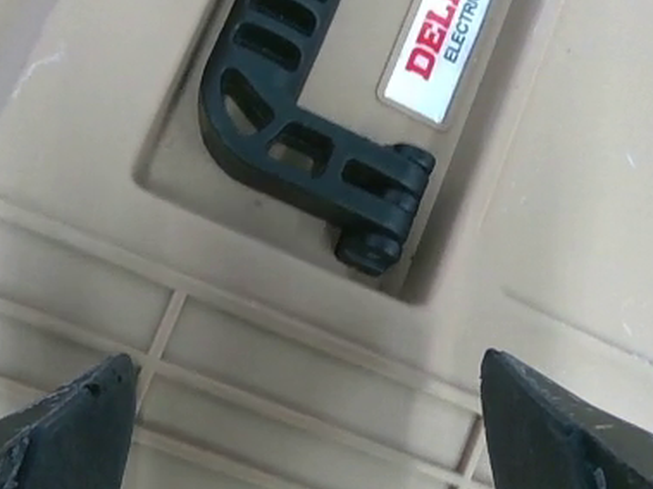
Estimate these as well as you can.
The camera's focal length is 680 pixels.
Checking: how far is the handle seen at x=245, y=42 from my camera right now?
16.9 centimeters.

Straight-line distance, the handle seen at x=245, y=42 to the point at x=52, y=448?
10.9 centimeters.

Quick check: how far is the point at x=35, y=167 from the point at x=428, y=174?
9.5 centimeters.

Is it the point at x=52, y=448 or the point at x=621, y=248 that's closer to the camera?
The point at x=52, y=448.

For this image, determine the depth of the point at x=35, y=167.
15.2 centimeters.

